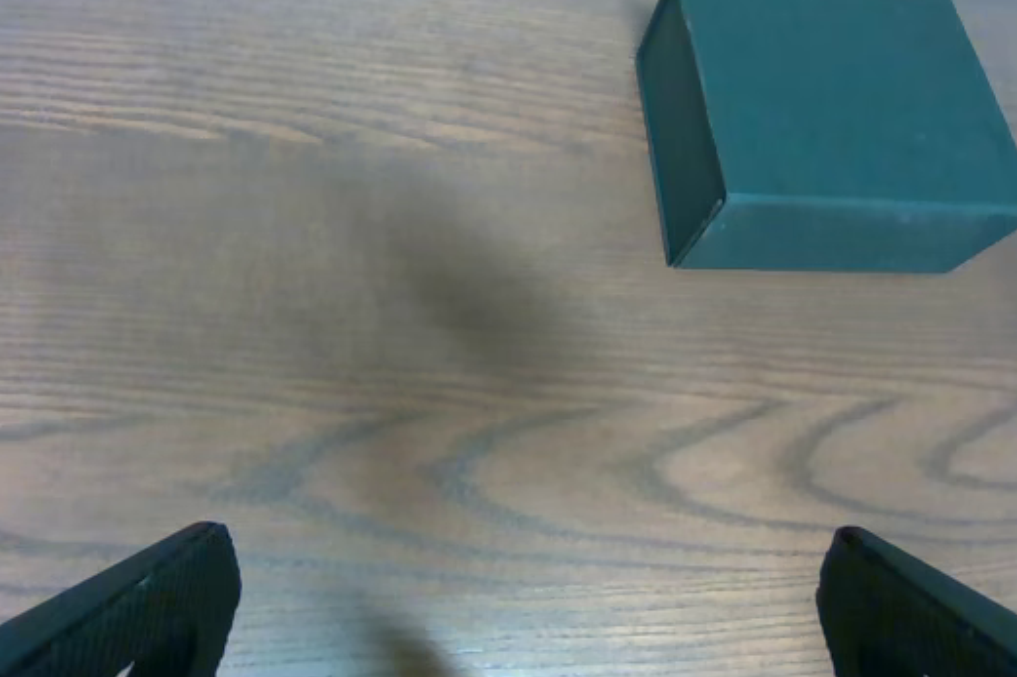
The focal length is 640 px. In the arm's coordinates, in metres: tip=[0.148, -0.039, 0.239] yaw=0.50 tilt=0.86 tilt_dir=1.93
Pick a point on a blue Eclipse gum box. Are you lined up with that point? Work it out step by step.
Blue Eclipse gum box: pixel (838, 160)
Spot straight below the gripper: (441, 586)
Gap right in the image: about 0.206 m
Gap up in the image: about 0.225 m
Image right, in the arm's axes = (cos(yaw), sin(yaw)) = (cos(0.50), sin(0.50)) = (0.878, 0.479)
Image up, in the arm's axes = (-sin(yaw), cos(yaw)) = (-0.479, 0.878)
Move = gap right * image right + gap up * image up = 0.206 * (0.878, 0.479) + 0.225 * (-0.479, 0.878) = (0.073, 0.296) m
Target = tip + move = (0.148, -0.039) + (0.073, 0.296) = (0.221, 0.257) m
Length of the move = sqrt(0.073^2 + 0.296^2) = 0.305 m
Lined up (within 0.02 m)? 0.305 >= 0.02, so no
